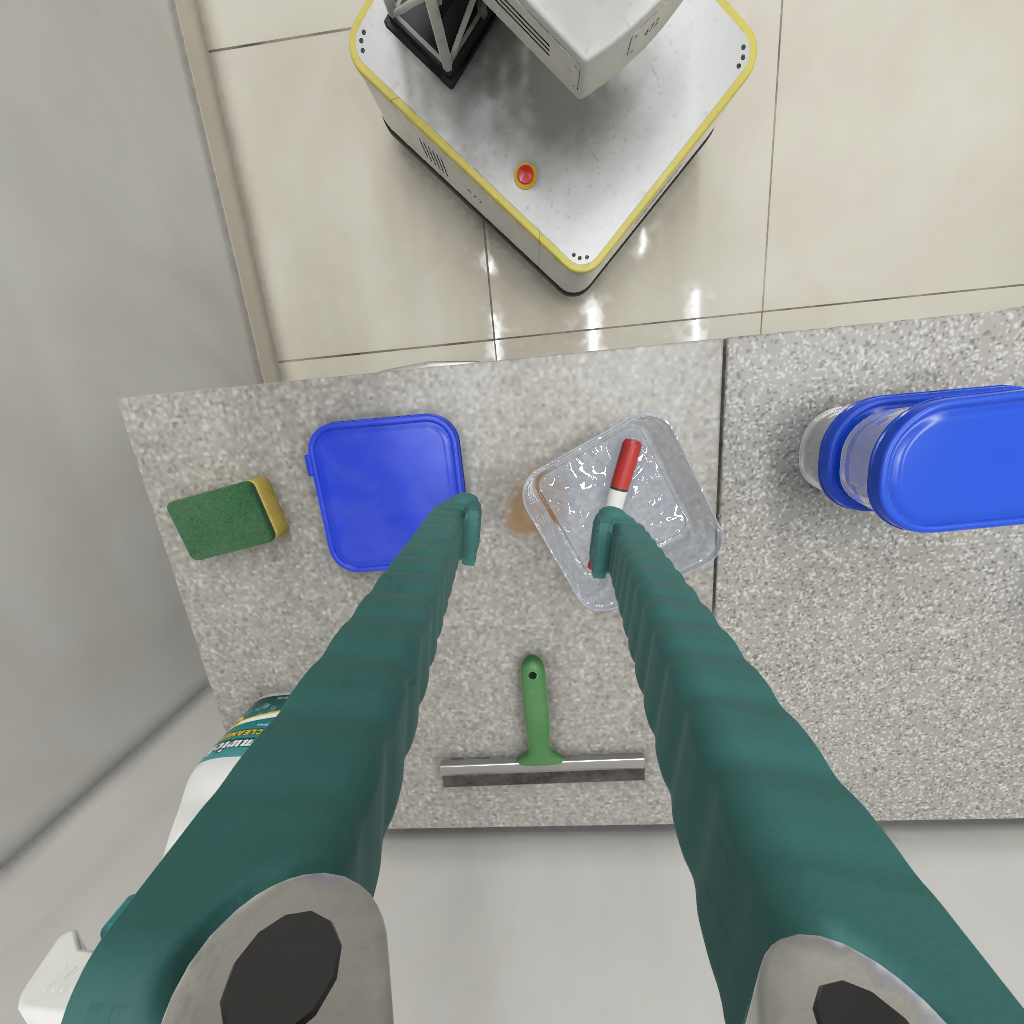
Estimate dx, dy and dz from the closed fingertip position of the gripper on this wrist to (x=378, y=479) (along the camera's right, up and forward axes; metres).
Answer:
(-0.150, 0.048, 0.106)

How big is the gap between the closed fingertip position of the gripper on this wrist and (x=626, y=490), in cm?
13.6

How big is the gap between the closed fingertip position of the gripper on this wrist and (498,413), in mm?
152

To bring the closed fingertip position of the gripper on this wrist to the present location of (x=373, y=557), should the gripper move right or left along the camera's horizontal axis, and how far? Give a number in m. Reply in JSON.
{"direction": "left", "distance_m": 0.163}

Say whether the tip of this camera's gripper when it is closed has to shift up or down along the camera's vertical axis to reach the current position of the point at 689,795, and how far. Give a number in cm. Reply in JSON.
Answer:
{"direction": "down", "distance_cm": 4.3}

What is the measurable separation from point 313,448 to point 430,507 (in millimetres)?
126

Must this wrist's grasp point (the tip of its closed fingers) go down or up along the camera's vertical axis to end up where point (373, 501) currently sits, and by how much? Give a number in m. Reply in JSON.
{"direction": "up", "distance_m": 0.026}

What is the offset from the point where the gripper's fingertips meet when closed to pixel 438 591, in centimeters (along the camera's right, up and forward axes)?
(-4.4, -1.3, -15.5)

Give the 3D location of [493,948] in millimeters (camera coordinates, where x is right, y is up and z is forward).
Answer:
(-20, -460, 432)

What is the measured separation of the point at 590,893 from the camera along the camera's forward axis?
1.549 ft

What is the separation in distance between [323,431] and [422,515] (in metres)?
0.124

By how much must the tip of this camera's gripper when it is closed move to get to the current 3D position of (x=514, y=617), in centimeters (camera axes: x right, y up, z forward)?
(-1.5, -10.2, 15.6)

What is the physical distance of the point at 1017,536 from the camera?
40.6cm

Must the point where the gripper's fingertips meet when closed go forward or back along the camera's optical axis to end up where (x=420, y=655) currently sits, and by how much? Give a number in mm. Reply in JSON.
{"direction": "back", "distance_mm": 193}

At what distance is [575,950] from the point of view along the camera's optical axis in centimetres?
42.5

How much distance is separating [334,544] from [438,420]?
17.1cm

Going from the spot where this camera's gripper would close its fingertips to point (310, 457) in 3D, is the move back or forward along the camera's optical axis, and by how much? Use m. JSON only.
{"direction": "forward", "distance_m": 0.100}

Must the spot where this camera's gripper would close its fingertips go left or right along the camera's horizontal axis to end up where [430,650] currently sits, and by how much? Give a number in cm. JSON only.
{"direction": "left", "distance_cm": 4.5}

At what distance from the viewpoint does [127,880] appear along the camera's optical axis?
0.531 meters

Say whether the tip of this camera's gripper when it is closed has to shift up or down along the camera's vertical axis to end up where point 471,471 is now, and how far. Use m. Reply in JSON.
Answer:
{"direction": "up", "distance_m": 0.057}
